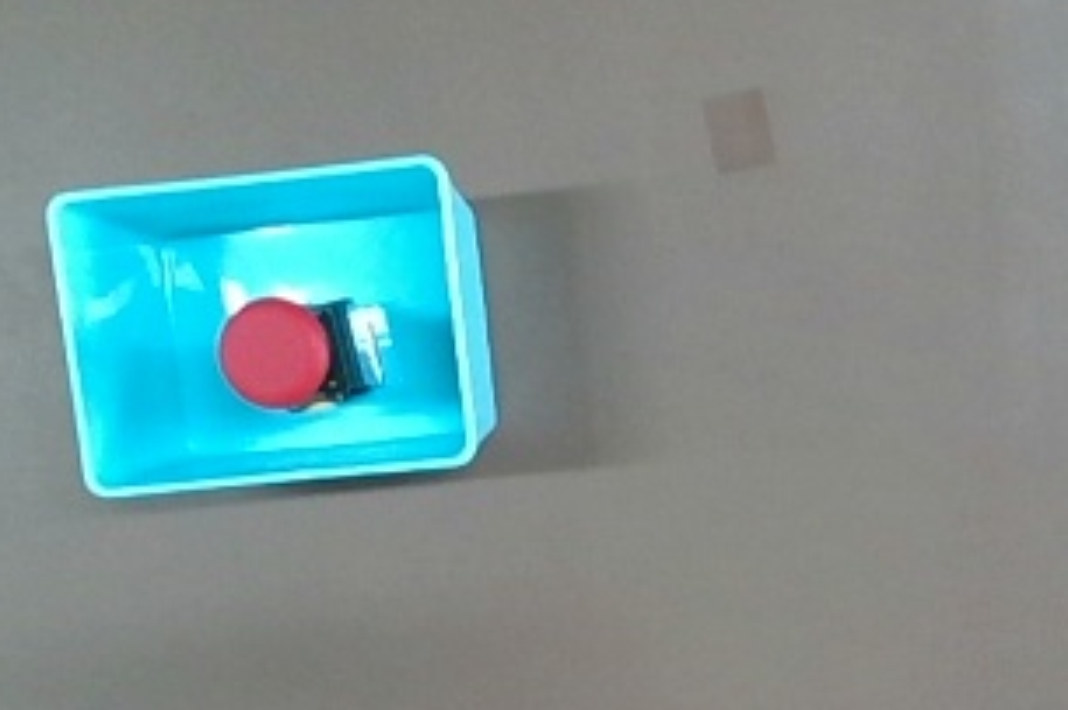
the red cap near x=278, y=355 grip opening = 1.5 inches.
